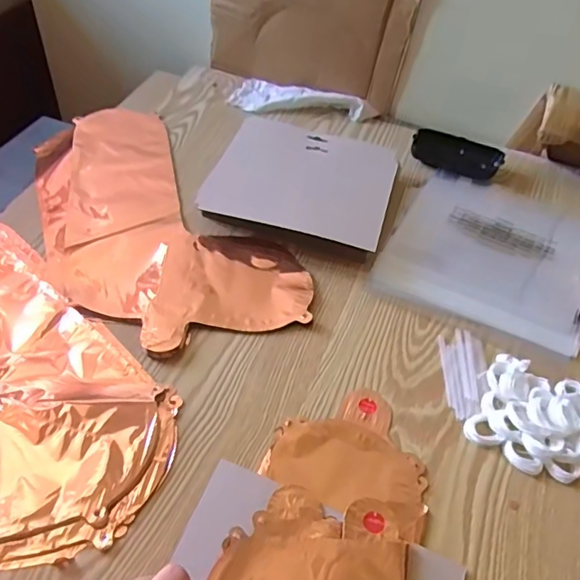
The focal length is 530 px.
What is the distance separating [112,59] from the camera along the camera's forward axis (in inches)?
43.21

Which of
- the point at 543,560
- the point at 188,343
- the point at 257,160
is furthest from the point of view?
the point at 257,160

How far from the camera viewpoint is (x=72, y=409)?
0.411 metres

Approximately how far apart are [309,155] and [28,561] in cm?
52.0

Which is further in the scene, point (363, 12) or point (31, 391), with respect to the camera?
point (363, 12)

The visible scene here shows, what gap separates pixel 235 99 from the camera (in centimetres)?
79.4

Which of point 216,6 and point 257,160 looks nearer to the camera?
point 257,160

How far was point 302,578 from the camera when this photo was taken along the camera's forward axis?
34.7 centimetres

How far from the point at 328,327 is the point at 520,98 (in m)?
0.453

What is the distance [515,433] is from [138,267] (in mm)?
380

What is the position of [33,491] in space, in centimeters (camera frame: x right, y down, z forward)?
(-19.2, 15.1, 36.4)

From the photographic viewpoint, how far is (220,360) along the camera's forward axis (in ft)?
1.562

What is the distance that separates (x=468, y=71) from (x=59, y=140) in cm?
55.8

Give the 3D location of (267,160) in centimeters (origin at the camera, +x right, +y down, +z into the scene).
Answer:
(-3.0, -15.2, 63.9)

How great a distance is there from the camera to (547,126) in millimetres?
692

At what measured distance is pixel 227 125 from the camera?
74.8cm

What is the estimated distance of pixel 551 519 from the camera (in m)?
0.411

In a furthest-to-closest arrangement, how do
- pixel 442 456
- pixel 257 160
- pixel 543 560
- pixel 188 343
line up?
pixel 257 160, pixel 188 343, pixel 442 456, pixel 543 560

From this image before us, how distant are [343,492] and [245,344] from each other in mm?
163

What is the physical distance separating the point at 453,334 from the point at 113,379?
326 millimetres

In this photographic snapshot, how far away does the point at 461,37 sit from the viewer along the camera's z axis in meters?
0.724

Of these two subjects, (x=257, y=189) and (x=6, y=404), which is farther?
(x=257, y=189)

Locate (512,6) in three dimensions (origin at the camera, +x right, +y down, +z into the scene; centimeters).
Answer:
(26.2, -33.7, 70.1)
